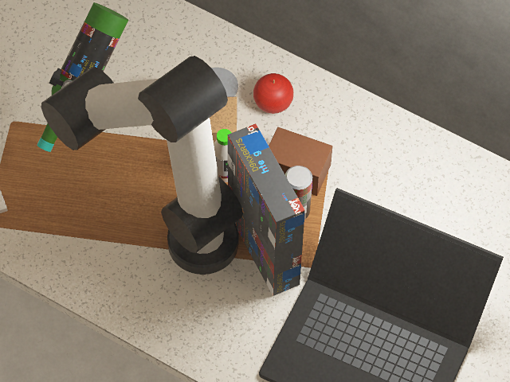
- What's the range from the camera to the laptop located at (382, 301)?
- Around 10.6 ft
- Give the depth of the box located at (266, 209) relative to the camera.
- Around 10.0 ft
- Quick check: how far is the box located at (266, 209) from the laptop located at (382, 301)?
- Around 1.1 ft
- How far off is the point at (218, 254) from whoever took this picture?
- Around 10.7 ft
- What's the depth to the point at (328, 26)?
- Around 12.1 ft
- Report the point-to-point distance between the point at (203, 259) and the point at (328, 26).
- Around 2.3 ft
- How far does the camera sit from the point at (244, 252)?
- Around 10.8 ft
